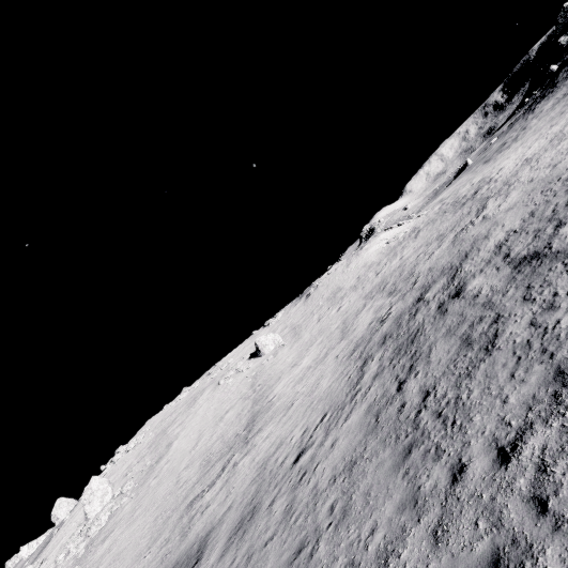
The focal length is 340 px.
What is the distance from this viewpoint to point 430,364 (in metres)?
12.4

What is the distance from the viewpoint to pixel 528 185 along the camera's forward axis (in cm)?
2246

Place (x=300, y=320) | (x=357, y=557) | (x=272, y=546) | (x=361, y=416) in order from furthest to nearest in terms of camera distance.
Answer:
(x=300, y=320)
(x=361, y=416)
(x=272, y=546)
(x=357, y=557)

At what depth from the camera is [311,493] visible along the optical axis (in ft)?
37.2

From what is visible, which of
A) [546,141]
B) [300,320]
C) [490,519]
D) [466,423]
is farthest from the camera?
[300,320]

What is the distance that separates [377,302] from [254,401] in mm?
13534

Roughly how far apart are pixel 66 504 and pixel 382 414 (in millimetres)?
57135

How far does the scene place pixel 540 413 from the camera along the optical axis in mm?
6964

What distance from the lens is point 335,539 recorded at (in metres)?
8.47

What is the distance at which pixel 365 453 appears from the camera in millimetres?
10845

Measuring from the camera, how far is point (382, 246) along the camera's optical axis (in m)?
47.6

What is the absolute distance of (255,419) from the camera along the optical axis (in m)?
25.4

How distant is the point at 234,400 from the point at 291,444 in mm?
17828

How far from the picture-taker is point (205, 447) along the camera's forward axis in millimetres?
27841

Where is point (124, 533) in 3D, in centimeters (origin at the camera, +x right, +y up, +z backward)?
(-1213, -1900, -2418)

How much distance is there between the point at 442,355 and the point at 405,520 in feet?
20.8

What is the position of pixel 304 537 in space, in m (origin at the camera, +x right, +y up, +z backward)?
(0.58, -7.41, -9.58)

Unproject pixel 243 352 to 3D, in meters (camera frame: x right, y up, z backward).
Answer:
(-6.01, -10.14, -48.97)

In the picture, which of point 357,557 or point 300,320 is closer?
point 357,557

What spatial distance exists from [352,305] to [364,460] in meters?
23.3

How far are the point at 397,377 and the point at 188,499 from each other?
55.8 feet

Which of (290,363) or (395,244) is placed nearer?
(290,363)

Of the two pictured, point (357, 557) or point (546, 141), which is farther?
point (546, 141)
